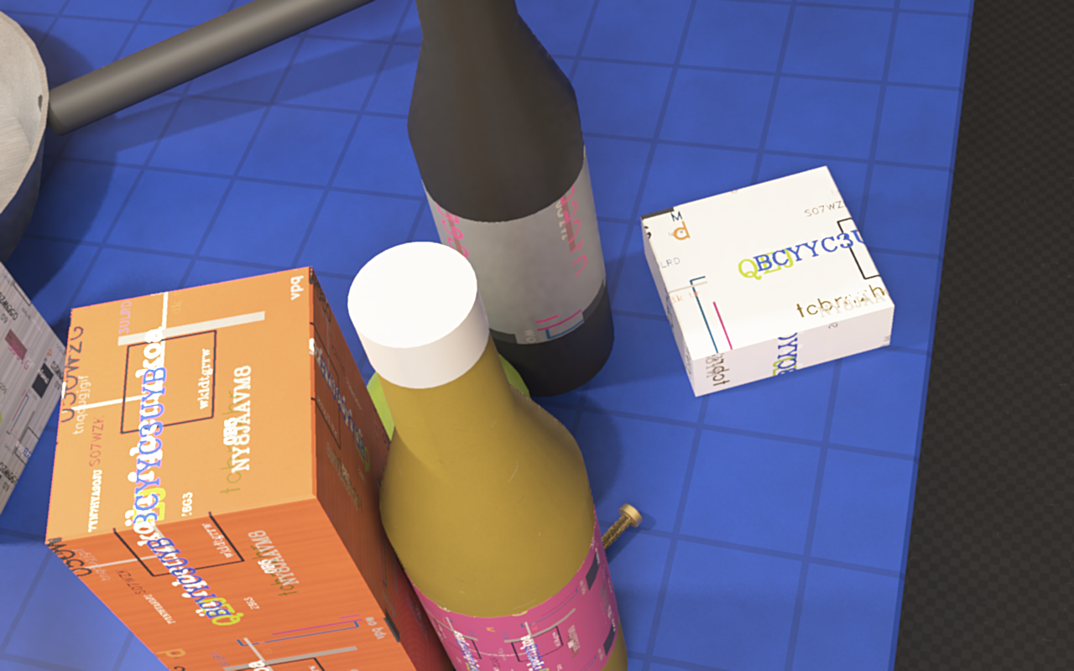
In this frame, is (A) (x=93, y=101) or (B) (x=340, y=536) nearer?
(B) (x=340, y=536)

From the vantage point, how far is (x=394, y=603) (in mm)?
392

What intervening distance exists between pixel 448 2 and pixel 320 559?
6.84 inches

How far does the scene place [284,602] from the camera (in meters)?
0.361

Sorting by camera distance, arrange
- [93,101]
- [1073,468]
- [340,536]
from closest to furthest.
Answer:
[340,536] < [93,101] < [1073,468]

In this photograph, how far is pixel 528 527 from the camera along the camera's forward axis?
0.362 m

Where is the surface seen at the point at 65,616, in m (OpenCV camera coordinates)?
(-0.187, 0.112, 0.537)

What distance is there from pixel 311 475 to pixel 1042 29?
181.8cm

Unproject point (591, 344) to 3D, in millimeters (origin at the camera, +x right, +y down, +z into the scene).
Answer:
(22, 4, 549)

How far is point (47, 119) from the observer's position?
2.125ft

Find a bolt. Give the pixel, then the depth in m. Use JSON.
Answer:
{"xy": [622, 524], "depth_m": 0.518}

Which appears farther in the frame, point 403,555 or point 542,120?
point 542,120

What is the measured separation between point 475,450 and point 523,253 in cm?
15.7

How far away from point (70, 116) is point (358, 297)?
39.5 cm

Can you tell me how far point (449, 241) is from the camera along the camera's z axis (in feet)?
1.627

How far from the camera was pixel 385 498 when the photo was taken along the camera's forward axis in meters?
0.376

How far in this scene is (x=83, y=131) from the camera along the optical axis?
2.286 ft

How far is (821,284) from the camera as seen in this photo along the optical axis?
54.2cm
